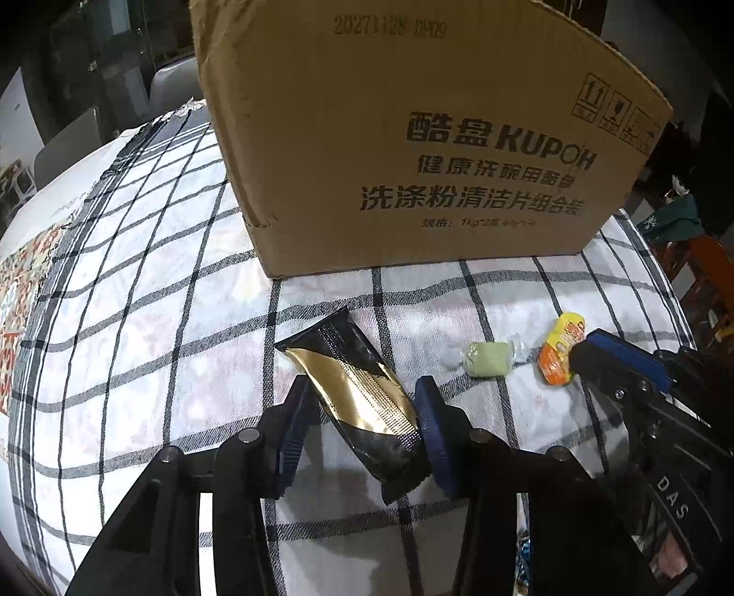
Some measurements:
- Give me the signed offset of the pale green candy from the camera along each of the axes x right, y down, z forward, in centimetres.
= [5.9, 2.3, 12.7]
- Where in 3D space is the black-and-gold foil packet, relative to the camera? Use the camera axes x right, y down, z forward and give the answer in centimetres.
= [0.0, 3.6, 11.4]
